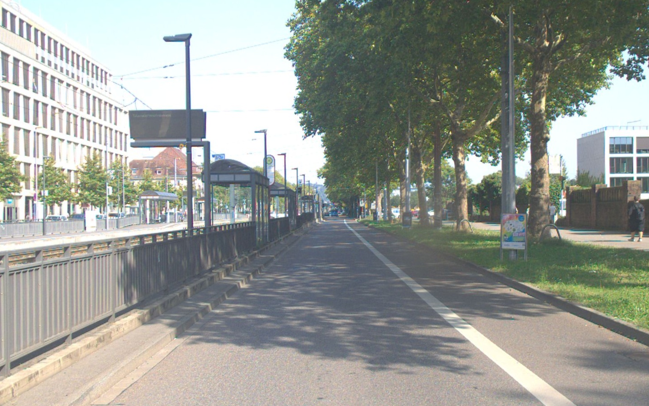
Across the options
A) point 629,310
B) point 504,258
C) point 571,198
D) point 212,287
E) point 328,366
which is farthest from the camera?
point 571,198

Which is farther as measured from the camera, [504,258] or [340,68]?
[340,68]

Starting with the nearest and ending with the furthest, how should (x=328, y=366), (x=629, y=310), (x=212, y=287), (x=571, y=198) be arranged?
1. (x=328, y=366)
2. (x=629, y=310)
3. (x=212, y=287)
4. (x=571, y=198)

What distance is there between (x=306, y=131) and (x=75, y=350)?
102ft

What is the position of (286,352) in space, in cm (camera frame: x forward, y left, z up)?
(792, 41, -155)

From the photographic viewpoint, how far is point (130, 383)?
660 cm

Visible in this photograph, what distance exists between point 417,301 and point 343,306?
4.37ft

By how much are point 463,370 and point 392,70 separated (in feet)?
89.5

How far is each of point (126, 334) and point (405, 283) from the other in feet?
24.8

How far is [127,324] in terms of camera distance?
8.71m

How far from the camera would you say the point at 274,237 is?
32615mm

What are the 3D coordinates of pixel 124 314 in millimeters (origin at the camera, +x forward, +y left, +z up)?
(9107, 2495, -1331)

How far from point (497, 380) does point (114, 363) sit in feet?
11.8

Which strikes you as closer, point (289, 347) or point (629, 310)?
point (289, 347)

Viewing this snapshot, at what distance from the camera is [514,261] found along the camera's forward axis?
58.0 feet

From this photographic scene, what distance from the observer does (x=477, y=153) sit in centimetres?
6755

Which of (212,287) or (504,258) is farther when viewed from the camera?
(504,258)

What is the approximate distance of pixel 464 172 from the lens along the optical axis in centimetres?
3863

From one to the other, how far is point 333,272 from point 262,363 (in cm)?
1078

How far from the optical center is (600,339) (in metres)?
8.35

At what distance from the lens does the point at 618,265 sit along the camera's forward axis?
16086 millimetres

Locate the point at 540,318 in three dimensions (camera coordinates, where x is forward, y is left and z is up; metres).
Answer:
(9.94, -2.98, -1.52)

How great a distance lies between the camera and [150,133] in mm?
16472
